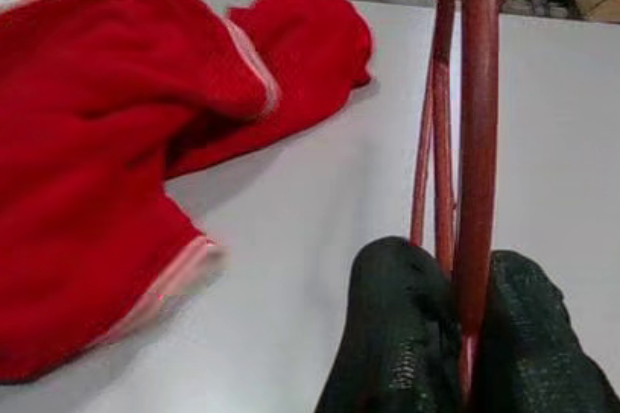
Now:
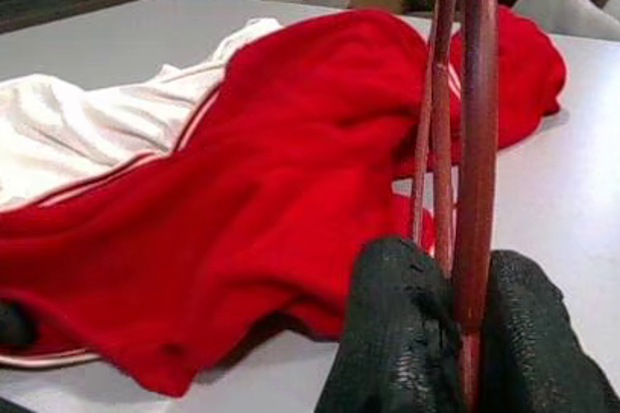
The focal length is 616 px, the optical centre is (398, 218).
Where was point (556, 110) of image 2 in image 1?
[367, 80]
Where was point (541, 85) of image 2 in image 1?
[349, 55]
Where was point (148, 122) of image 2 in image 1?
out of view
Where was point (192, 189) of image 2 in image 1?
out of view
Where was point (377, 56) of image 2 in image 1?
[148, 34]
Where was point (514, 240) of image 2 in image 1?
[320, 228]
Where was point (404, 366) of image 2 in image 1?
on the gripper
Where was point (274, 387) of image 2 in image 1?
out of view
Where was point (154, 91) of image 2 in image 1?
out of view
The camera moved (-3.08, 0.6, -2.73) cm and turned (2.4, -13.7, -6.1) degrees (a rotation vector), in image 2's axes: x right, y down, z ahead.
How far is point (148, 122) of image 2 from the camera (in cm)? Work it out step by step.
Same point in image 1: out of view, so can't triangulate
Depth by eye: about 40.7 cm
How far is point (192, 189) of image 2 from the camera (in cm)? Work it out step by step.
Same point in image 1: out of view, so can't triangulate
Depth by eye: about 28.0 cm
